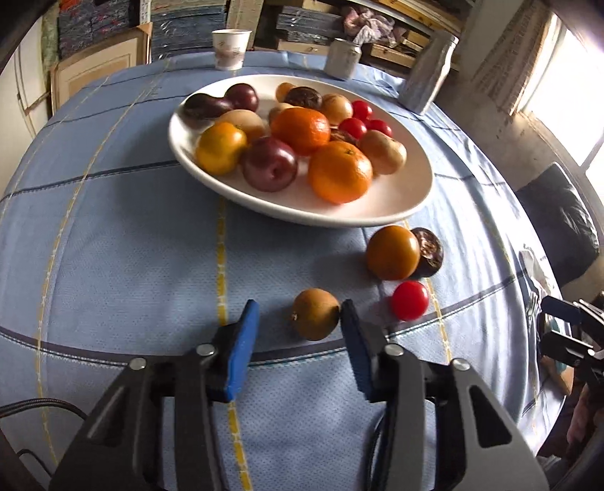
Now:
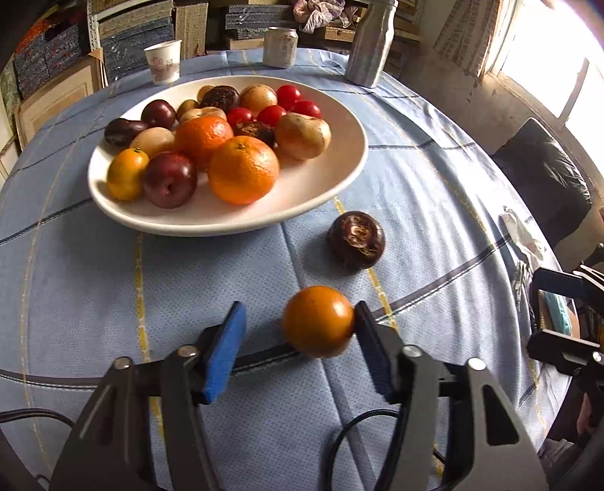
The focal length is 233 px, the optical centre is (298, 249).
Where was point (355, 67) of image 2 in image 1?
[408, 93]
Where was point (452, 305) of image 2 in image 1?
[482, 319]
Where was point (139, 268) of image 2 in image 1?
[222, 245]
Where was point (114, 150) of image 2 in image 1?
[191, 122]
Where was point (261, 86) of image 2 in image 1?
[341, 97]
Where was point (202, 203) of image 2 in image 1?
[298, 193]
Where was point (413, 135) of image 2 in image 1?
[457, 167]
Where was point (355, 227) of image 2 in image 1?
[424, 241]
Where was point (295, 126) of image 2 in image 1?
[381, 143]
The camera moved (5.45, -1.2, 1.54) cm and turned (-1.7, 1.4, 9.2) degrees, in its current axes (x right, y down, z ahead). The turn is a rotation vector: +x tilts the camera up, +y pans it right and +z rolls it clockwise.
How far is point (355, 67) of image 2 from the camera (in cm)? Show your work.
Match in image 1: (408, 93)
Lens distortion: too large to triangulate
Depth ≈ 34.0 cm
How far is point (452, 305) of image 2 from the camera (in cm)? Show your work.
Match in image 1: (482, 319)
Lens distortion: too large to triangulate
Depth ≈ 15.2 cm
